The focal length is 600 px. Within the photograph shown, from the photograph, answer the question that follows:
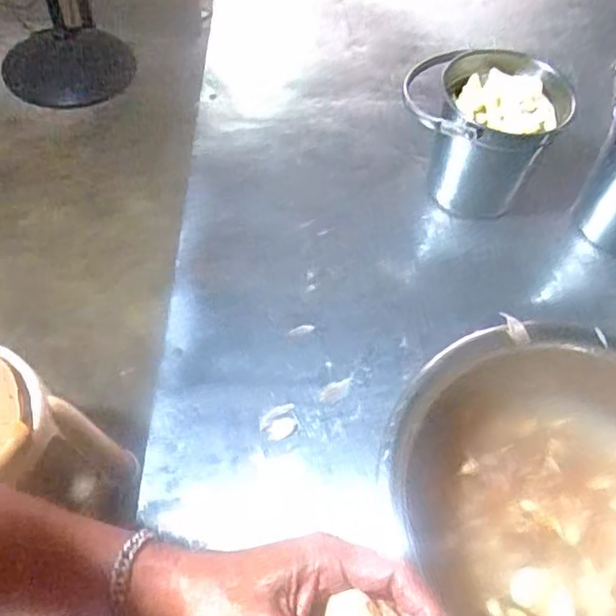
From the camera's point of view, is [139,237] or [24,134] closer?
[139,237]

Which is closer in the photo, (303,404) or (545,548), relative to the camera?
(545,548)

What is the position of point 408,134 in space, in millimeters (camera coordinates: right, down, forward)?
(126, -216, 751)

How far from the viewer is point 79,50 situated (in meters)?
1.999

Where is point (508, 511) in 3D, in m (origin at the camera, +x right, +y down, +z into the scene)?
(0.158, 0.160, 0.474)

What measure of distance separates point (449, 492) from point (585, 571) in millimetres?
113

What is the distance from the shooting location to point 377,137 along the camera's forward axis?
74.4 centimetres

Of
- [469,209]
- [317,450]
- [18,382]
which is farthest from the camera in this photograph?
[18,382]

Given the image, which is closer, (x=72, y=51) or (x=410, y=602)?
(x=410, y=602)

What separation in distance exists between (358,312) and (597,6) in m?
0.678

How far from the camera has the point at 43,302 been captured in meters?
1.548

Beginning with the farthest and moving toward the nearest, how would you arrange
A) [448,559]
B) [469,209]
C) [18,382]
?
[18,382], [469,209], [448,559]

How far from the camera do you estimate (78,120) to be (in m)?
1.809

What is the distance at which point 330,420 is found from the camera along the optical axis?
1.774ft

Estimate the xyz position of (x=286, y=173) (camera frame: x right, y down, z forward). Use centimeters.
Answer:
(-2.5, -15.5, 69.8)

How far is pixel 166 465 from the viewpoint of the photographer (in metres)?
0.512

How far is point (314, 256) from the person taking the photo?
0.640 m

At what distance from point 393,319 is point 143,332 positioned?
959 mm

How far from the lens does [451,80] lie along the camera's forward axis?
631 millimetres

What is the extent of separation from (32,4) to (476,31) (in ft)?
5.244

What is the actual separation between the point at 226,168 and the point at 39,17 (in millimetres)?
1652

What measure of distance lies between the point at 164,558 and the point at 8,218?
1.622 metres

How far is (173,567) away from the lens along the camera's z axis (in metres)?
0.316
